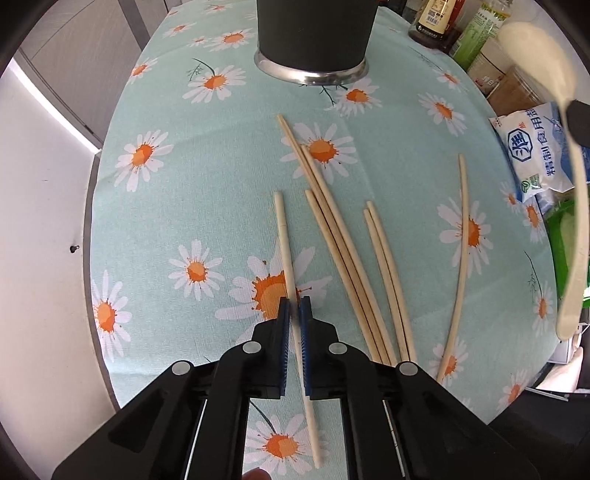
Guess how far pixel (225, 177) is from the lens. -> ~5.7 inches
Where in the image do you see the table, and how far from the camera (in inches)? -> (166, 184), 5.6 inches
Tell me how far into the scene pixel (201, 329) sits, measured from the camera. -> ~4.9 inches
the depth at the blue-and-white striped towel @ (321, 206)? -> not in view
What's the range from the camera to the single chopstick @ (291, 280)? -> ~5.2 inches
